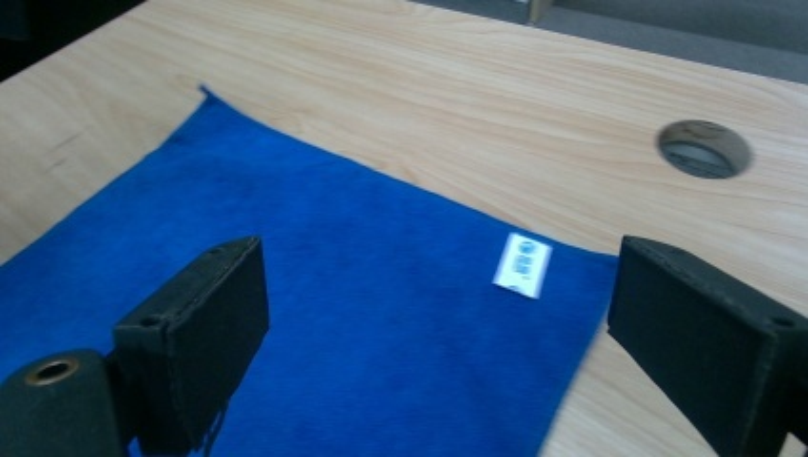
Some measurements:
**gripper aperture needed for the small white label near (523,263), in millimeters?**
21 mm

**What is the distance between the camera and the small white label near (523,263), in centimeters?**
21.0 cm

